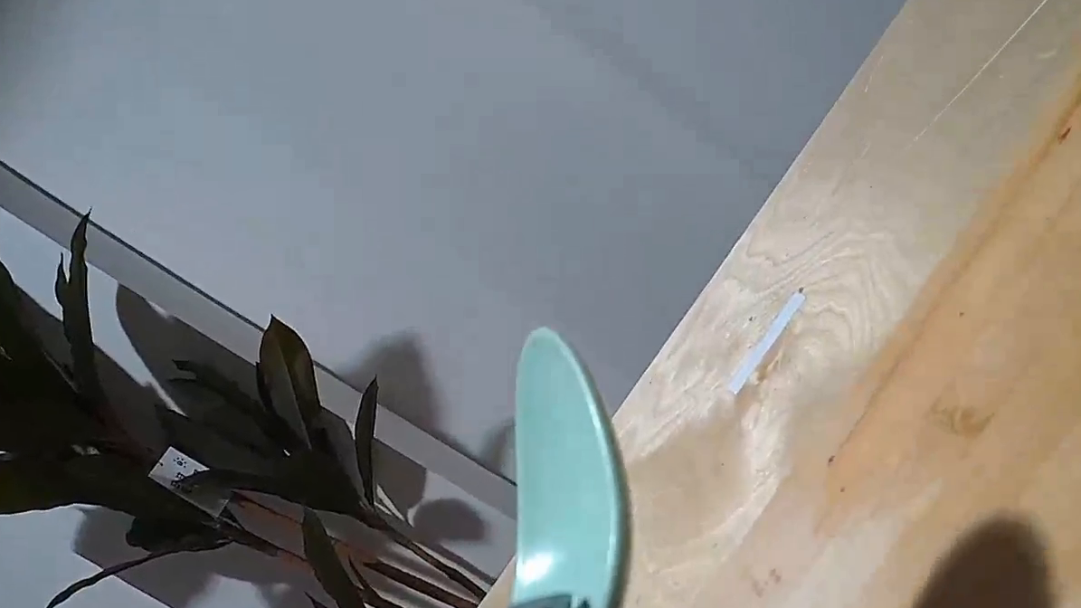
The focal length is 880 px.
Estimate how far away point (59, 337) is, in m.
1.403
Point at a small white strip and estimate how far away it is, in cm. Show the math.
Location: (791, 310)
Endpoints: (730, 393), (802, 291)
Size in pixels = sqrt((802 - 730)^2 + (393 - 291)^2) = 125 px
Physical size ≈ 4.6 cm
Distance from the camera = focal length * physical size / size in pixels = 880 * 4.6 / 125 = 32.4 cm
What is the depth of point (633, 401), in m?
0.412
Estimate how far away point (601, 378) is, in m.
1.769
